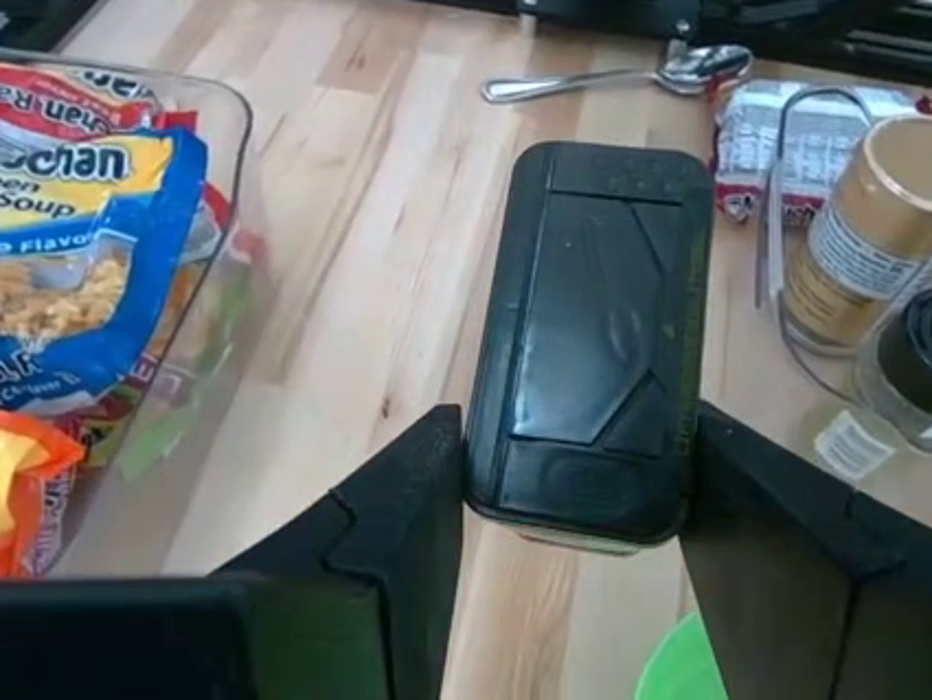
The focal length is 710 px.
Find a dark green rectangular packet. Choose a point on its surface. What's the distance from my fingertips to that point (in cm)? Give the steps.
Where the fingertips would meet: pixel (574, 436), depth ≈ 11.0 cm
Dark green rectangular packet: pixel (590, 328), depth ≈ 9.8 cm
Ahead = object depth - fingertip depth = 9.8 - 11.0 = -1.2 cm
Right of the fingertips ≈ 0.1 cm
Down from the fingertips ≈ -1.7 cm
Distance = sqrt(ahead^2 + right^2 + down^2) = sqrt((-1.2)^2 + 0.1^2 + (-1.7)^2) = 2.1 cm
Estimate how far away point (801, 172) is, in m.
0.385
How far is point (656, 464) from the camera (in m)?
0.091
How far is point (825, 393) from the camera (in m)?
0.354
